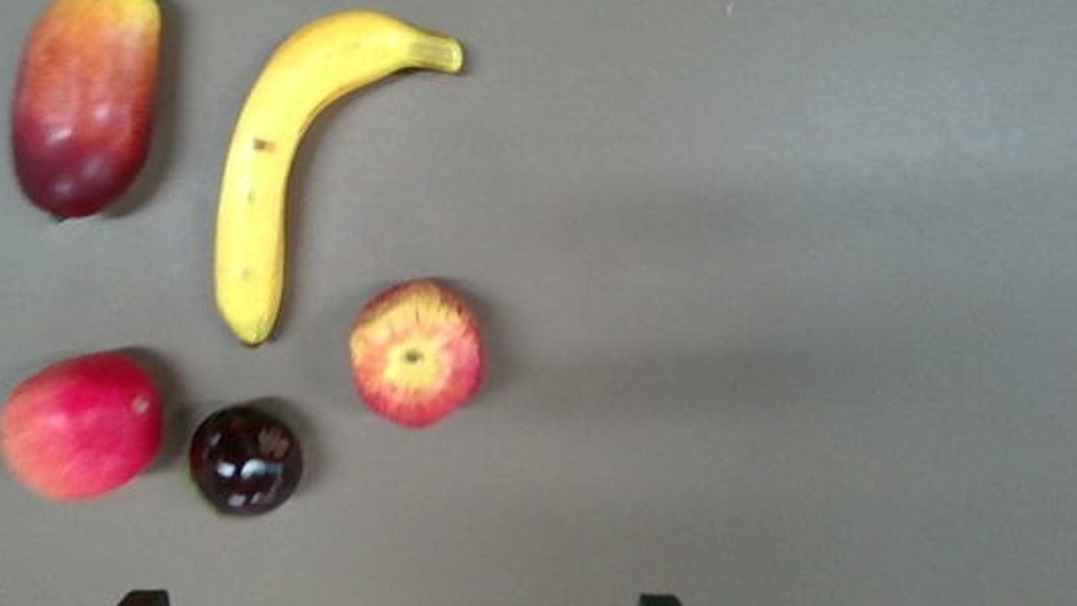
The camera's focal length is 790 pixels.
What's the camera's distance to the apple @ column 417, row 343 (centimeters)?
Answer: 38.3 centimeters.
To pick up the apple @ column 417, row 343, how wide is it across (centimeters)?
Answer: 6.3 centimeters.
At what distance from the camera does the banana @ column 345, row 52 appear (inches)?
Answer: 15.4 inches.
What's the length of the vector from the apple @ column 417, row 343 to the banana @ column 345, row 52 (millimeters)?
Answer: 149 millimeters.
